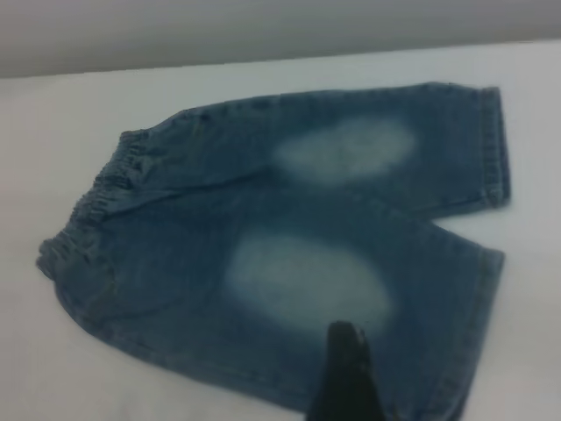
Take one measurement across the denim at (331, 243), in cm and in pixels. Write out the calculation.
True size: about 48.2 cm
Opposite edges: (70, 219), (502, 259)
Apparent size = sqrt((502 - 70)^2 + (259 - 219)^2) = 434 px
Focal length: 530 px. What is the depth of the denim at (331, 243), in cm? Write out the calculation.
Distance from the camera = focal length * true size / apparent size = 530 * 48.2 / 434 = 58.9 cm
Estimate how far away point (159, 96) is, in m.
0.81
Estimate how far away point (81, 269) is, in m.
0.59
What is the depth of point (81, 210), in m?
0.65
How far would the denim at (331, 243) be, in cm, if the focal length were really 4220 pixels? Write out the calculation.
Distance from the camera = focal length * true size / apparent size = 4220 * 48.2 / 434 = 468.7 cm
